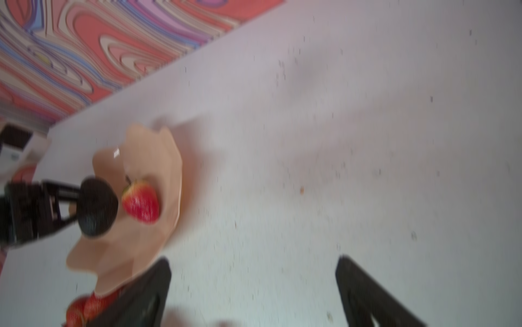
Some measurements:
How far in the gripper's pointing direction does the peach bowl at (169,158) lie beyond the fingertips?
9.5 inches
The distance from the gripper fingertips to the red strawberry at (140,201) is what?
11.1 inches
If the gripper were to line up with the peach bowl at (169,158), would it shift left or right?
Left
